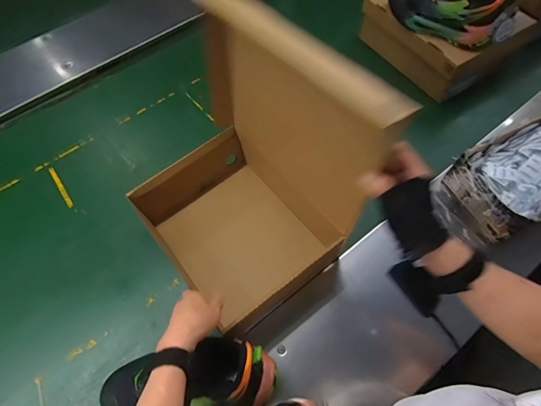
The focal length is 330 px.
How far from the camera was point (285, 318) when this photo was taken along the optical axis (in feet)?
2.36

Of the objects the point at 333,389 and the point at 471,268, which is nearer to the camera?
the point at 471,268

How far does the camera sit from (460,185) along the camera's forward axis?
649mm

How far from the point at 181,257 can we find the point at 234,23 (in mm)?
425

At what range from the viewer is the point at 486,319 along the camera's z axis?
1.288ft

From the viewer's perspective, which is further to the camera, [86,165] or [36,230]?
[86,165]

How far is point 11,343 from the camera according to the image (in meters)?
0.61

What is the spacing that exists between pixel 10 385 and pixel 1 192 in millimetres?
419

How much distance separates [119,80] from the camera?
95.5 centimetres

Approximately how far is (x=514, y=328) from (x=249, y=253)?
1.341ft

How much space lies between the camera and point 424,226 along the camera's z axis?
0.39m

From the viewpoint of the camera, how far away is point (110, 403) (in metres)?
0.49

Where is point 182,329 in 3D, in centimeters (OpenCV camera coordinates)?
(-10.2, 14.6, 38.6)

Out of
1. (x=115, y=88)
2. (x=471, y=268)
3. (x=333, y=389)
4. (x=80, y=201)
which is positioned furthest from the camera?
(x=115, y=88)

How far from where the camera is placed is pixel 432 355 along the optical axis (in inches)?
25.16

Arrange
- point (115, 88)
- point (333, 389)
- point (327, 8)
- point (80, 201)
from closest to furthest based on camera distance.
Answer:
point (333, 389) < point (80, 201) < point (115, 88) < point (327, 8)

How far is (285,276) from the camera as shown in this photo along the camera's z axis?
2.080ft

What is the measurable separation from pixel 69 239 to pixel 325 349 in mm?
581

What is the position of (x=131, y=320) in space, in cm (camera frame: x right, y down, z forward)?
(-25.7, 21.6, 61.5)

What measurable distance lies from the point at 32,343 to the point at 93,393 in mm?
154

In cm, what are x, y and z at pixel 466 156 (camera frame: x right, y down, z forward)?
(36.0, -8.4, 60.7)

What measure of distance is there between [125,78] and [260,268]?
703 mm
